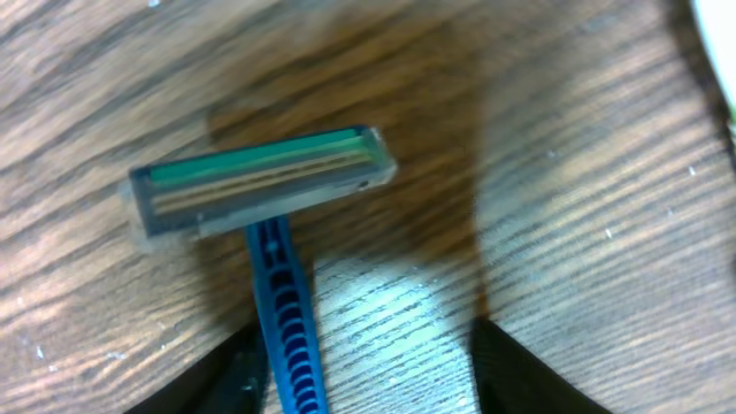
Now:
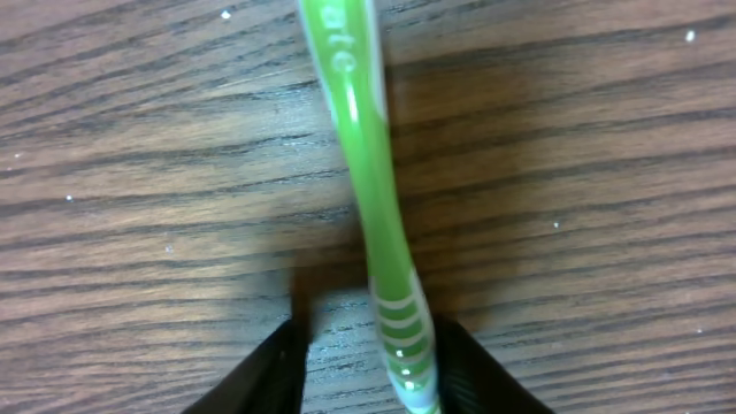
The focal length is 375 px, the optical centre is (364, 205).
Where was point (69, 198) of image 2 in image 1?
[152, 7]
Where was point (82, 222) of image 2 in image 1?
[177, 40]
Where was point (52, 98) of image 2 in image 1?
out of view
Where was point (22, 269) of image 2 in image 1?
[125, 142]
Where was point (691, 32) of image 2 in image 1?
out of view
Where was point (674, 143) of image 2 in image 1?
out of view
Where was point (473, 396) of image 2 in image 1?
on the gripper
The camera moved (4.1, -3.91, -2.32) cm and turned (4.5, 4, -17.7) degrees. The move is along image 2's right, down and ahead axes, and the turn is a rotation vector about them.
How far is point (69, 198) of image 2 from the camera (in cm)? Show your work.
In image 1: (152, 7)
Lens distortion: small
Corrected for the turn = (152, 7) rotated by (-4.5, -4, 17.7) degrees = (193, -21)
Parallax in y = -21 − 198 = -219 px
Pixels from centre = -21 − 205 = -226 px
Depth = (focal length × move down − pixels from centre × move ahead) ÷ parallax = (375 × (-3.91) − (-226) × (-2.32)) ÷ (-219) = (-1466.25 − 524.32) ÷ (-219) = -1990.57 ÷ (-219) = 9.1 cm
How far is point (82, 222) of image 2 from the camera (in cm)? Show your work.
In image 1: (177, 40)
Lens distortion: small
Corrected for the turn = (177, 40) rotated by (-4.5, -4, 17.7) degrees = (206, 17)
Parallax in y = 17 − 222 = -205 px
Pixels from centre = 17 − 205 = -188 px
Depth = (focal length × move down − pixels from centre × move ahead) ÷ parallax = (375 × (-3.91) − (-188) × (-2.32)) ÷ (-205) = (-1466.25 − 436.16) ÷ (-205) = -1902.41 ÷ (-205) = 9.3 cm
